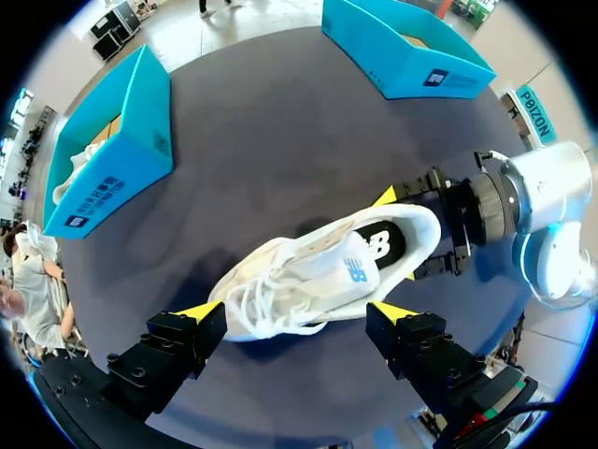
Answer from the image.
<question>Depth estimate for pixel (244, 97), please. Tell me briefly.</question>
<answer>Roughly 293 millimetres.</answer>
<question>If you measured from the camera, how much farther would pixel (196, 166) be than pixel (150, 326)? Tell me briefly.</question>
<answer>About 220 millimetres.</answer>
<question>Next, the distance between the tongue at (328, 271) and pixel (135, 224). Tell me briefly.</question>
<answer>I get 343 millimetres.</answer>
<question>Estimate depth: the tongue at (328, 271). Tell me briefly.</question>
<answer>Somewhere near 167 millimetres.</answer>
